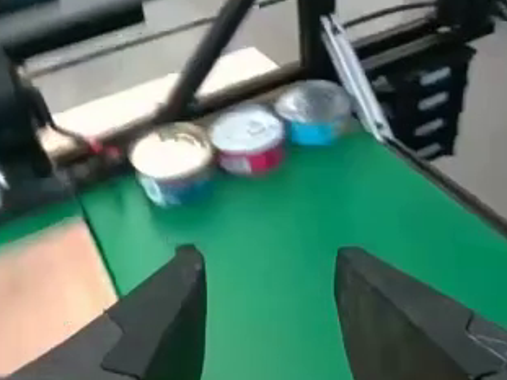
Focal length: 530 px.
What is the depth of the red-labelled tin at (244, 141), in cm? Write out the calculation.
Physical size: about 7.6 cm
Edge pixels: (211, 141), (282, 141)
Size in the image = 282 - 211 = 71 px
Depth = focal length * physical size / size in the image = 530 * 7.6 / 71 = 56.7 cm
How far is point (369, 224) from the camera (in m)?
0.49
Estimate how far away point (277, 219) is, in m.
0.51
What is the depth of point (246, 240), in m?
0.49
